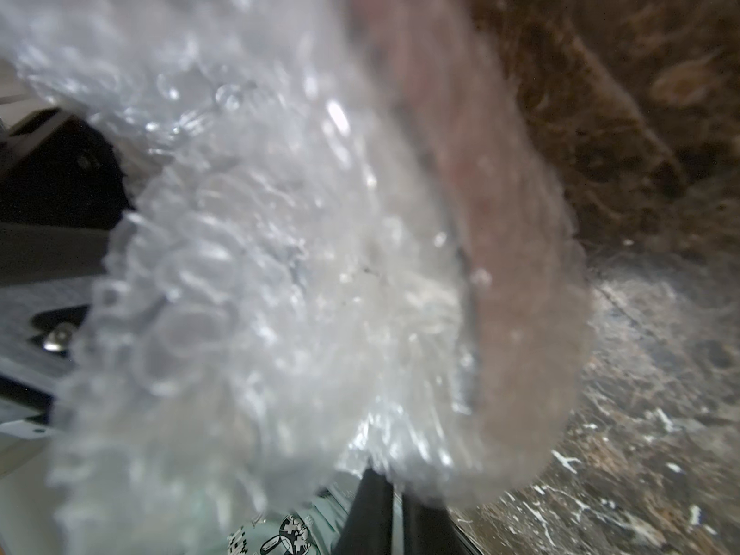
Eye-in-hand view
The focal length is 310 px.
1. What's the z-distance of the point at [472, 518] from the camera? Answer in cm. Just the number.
23.3
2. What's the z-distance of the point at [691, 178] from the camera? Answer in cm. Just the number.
6.0
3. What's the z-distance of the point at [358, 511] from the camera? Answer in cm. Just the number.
6.6
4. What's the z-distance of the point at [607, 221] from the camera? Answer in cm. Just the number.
7.4
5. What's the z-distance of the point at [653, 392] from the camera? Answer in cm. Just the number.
8.7
